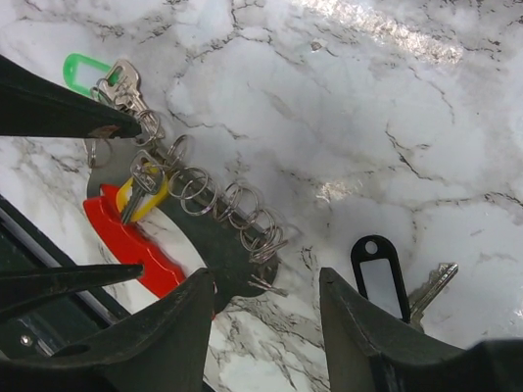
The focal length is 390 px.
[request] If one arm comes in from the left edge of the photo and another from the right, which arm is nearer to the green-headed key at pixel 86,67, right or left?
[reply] Left.
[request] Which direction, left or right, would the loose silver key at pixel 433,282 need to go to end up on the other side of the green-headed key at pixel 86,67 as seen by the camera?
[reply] Left.
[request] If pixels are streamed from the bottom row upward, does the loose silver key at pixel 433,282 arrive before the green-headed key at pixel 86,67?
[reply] Yes.
